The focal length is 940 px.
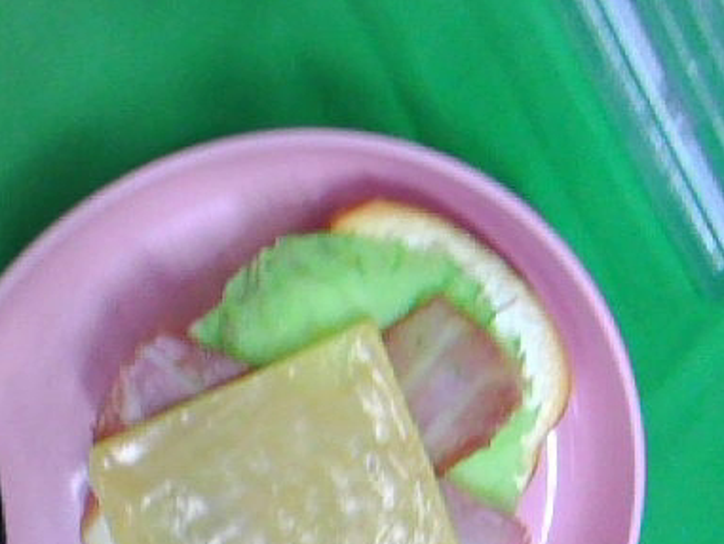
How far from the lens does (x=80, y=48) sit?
0.270m

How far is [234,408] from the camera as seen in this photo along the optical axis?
0.259 metres

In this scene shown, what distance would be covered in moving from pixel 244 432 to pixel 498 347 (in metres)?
0.077

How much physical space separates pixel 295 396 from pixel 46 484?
80 mm

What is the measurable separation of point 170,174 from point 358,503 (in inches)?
4.16

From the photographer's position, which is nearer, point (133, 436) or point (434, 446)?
point (133, 436)

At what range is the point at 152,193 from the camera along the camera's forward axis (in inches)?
10.08

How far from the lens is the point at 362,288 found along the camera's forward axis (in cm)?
26.8

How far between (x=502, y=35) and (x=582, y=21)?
2.6cm

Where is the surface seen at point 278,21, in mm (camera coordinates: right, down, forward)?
(-25, -75, 281)

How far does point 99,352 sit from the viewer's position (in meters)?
0.277

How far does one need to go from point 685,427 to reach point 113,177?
210 millimetres

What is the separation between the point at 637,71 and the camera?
29.0cm

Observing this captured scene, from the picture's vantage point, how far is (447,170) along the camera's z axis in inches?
10.37

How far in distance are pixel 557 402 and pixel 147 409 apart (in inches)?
4.81

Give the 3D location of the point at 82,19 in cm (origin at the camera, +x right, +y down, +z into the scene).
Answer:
(-8.0, -7.2, 26.9)

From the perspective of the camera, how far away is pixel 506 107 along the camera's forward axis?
300mm

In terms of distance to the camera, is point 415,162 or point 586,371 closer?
point 415,162

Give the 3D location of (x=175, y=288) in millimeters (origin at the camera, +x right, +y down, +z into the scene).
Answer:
(-55, 5, 279)

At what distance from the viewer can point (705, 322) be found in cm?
32.6
